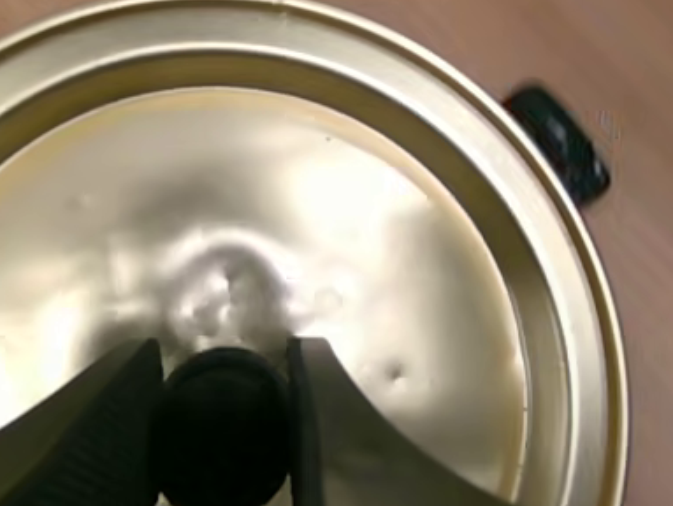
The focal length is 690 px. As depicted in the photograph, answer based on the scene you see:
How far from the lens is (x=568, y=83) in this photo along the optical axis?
14.60 inches

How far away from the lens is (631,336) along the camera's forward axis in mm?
330

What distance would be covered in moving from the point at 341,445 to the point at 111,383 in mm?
39

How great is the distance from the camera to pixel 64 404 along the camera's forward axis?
9.4 cm

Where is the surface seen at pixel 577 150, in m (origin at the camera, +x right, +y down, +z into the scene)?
(0.118, -0.051, 0.339)

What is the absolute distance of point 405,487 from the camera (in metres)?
0.071

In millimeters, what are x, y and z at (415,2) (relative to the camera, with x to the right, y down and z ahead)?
(45, -142, 379)

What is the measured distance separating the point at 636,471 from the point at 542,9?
0.804ft

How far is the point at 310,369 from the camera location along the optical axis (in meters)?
0.108

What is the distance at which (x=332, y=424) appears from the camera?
3.46 inches

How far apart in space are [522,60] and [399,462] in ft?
1.102

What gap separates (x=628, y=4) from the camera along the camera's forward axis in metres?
0.392

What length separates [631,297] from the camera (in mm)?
336
